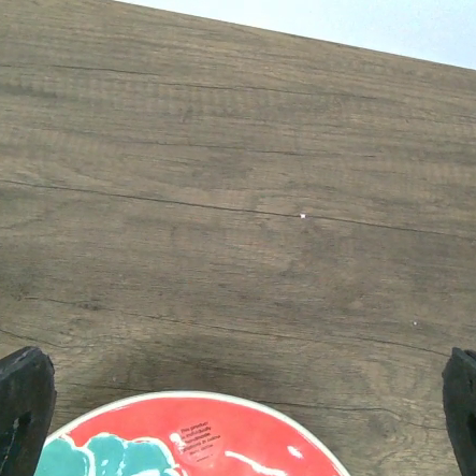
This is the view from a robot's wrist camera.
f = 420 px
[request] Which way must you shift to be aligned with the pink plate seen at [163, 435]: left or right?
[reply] left
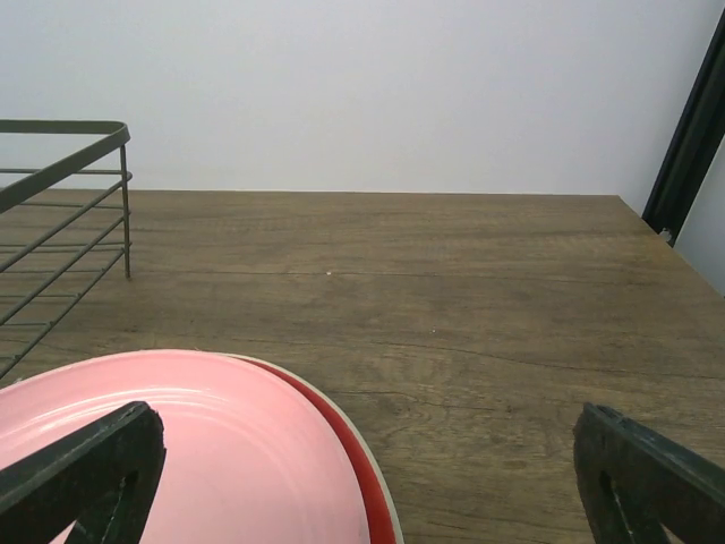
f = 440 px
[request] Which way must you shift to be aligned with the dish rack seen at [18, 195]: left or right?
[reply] left
